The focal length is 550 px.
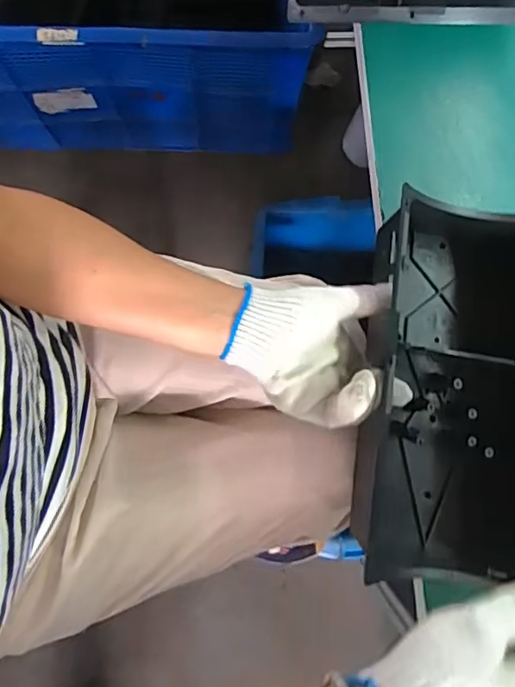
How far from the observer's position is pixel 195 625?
1.329 m

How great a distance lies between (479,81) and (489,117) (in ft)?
0.147

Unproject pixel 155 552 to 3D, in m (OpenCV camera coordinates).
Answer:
(-0.087, 0.164, 0.534)

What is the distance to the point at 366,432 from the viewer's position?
56.0cm

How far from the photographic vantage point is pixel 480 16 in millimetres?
576

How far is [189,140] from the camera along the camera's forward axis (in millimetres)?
1261

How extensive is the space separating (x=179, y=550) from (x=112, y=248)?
271 millimetres

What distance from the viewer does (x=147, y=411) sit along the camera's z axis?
62.2 centimetres

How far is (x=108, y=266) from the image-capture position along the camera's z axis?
16.09 inches

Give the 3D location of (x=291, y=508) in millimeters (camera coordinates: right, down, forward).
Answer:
(30, 134, 548)

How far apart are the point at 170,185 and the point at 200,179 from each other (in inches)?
3.13

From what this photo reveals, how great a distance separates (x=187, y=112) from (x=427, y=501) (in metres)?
0.889

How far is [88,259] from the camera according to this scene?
404 mm

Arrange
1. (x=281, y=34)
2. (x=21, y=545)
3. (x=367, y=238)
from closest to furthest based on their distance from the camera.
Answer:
(x=21, y=545) → (x=281, y=34) → (x=367, y=238)

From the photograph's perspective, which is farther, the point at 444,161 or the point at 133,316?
the point at 444,161

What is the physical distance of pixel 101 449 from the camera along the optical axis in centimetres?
56.2

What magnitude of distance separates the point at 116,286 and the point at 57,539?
0.777 feet

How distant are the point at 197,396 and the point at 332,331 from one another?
177 mm

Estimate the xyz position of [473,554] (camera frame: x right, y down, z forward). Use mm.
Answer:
(189, 170, 552)

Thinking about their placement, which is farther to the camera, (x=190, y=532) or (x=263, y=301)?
(x=190, y=532)

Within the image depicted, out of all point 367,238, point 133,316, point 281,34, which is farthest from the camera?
point 367,238

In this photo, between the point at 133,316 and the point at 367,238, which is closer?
the point at 133,316

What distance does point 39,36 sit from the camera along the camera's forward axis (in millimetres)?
799
